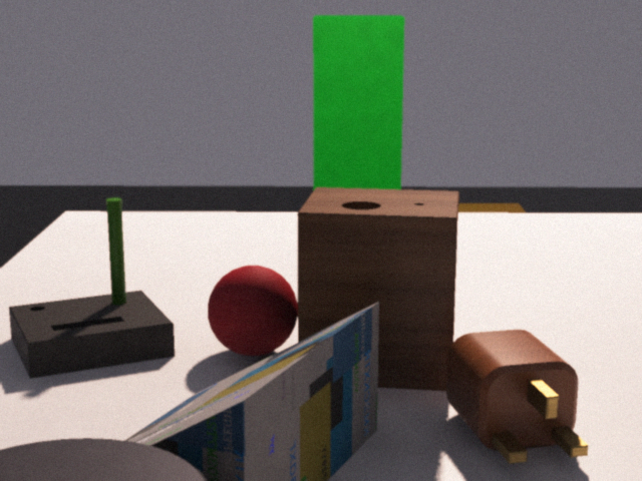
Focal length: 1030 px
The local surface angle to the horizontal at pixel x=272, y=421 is 90 deg.
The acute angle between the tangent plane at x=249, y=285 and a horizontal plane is 39 deg.
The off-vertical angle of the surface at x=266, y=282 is 54 deg.
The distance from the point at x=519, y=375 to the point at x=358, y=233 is 8.8 cm.
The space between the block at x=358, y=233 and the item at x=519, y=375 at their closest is 1.8 cm.
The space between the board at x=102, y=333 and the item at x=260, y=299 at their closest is 1.5 cm.
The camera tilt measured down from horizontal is 15 deg.
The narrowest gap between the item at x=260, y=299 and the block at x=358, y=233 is 0.5 cm.
